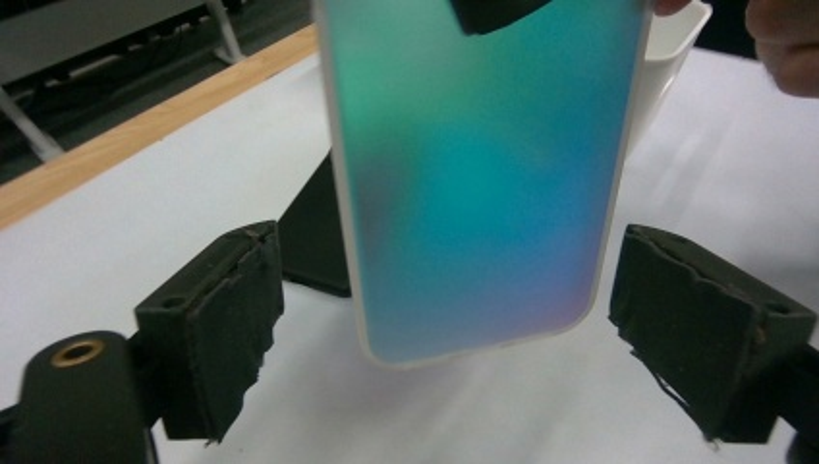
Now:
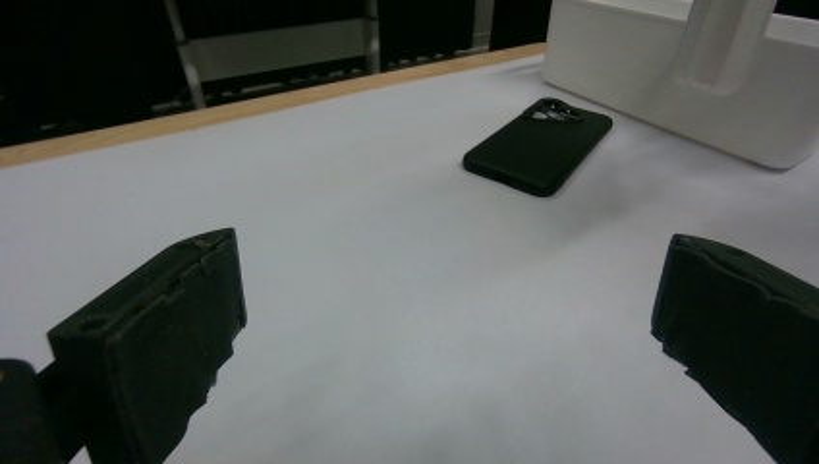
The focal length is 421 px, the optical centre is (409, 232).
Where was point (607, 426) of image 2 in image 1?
out of view
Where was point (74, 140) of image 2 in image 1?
out of view
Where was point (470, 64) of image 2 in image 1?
[284, 55]
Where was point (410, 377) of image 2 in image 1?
out of view
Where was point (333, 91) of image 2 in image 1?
[113, 145]
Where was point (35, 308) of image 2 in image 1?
out of view
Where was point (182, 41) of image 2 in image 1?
out of view
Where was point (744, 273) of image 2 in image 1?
on the gripper
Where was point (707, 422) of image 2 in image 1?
out of view
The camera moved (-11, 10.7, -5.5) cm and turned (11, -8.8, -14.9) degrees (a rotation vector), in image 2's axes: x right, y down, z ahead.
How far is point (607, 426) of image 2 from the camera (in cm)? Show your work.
In image 1: out of view, so can't triangulate
Estimated depth ~ 17.2 cm
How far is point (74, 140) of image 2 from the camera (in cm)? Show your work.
In image 1: out of view, so can't triangulate
Estimated depth ~ 40.0 cm
